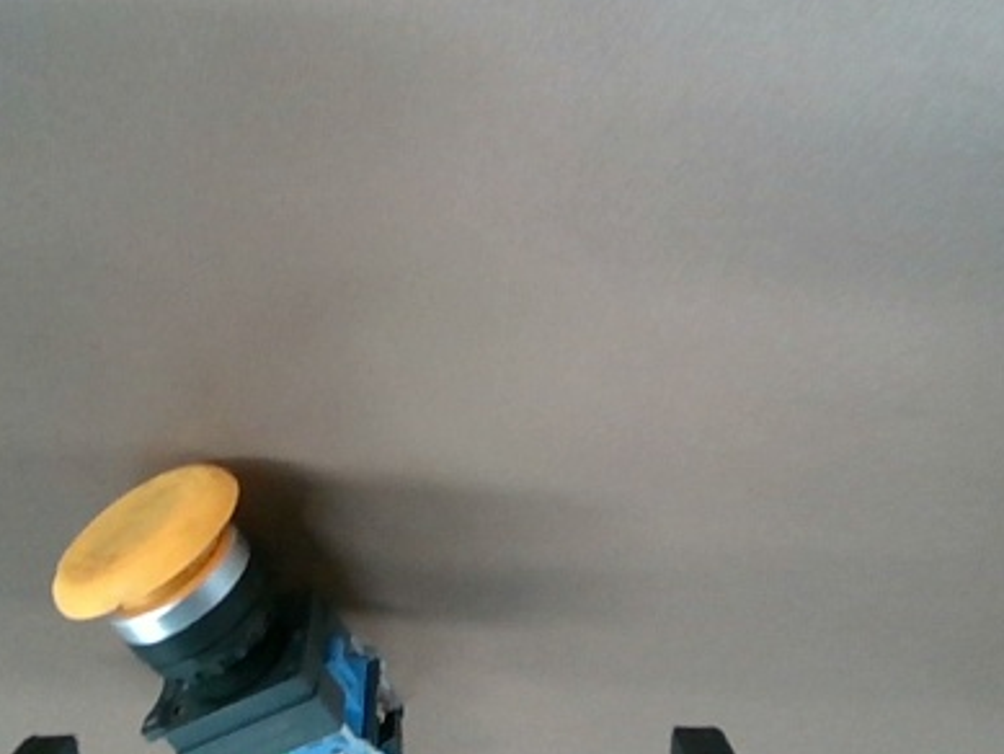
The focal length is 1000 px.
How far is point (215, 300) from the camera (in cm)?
19.0
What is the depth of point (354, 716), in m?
0.202
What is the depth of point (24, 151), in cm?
17.9
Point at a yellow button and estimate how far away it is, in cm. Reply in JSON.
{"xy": [158, 538], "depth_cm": 18.2}
